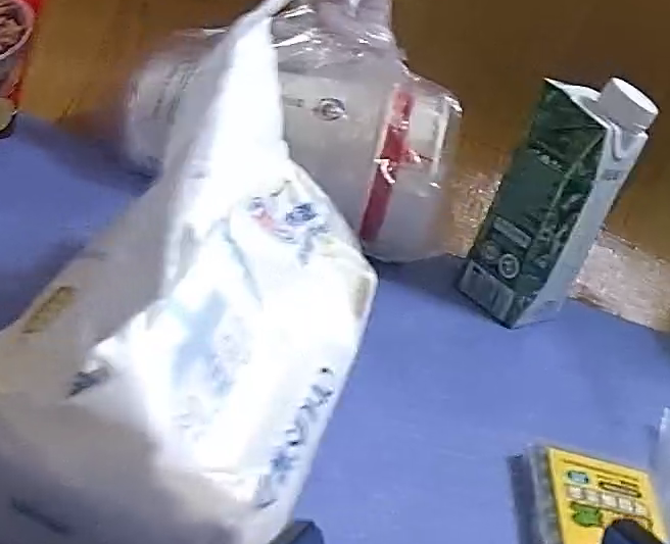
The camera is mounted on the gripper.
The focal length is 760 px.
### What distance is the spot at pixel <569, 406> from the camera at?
about 32.1 cm

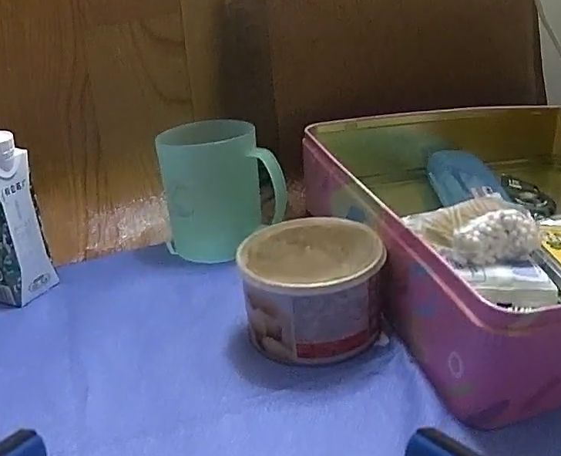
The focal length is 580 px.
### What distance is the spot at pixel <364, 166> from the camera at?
about 52.4 cm

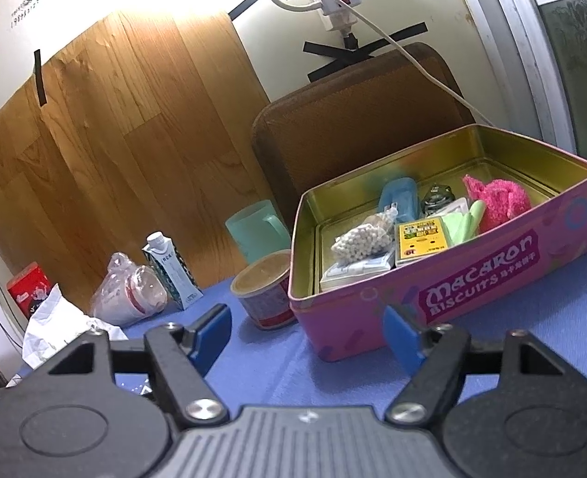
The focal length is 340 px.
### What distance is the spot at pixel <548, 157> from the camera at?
about 29.2 cm

